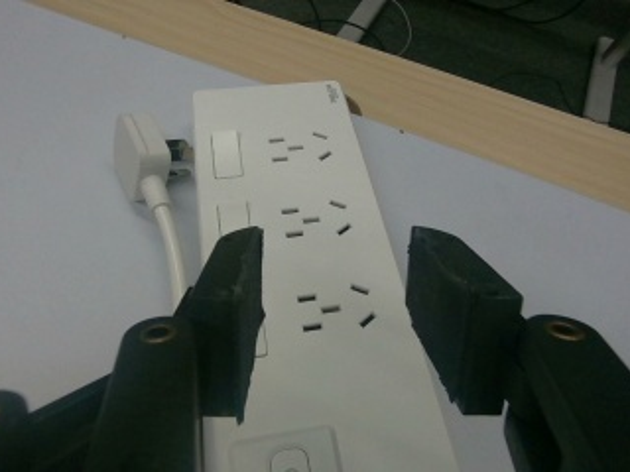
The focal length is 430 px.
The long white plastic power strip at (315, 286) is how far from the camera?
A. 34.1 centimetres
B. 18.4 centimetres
B. 18.4 centimetres
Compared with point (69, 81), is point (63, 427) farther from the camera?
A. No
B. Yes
A. No
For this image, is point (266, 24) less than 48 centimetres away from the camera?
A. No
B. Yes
B. Yes
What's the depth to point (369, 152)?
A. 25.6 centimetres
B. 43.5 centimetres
A. 25.6 centimetres
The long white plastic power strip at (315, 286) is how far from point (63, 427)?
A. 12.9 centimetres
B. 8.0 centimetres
A. 12.9 centimetres
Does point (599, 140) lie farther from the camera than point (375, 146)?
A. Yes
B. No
A. Yes
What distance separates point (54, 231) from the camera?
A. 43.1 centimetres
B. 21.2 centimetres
B. 21.2 centimetres
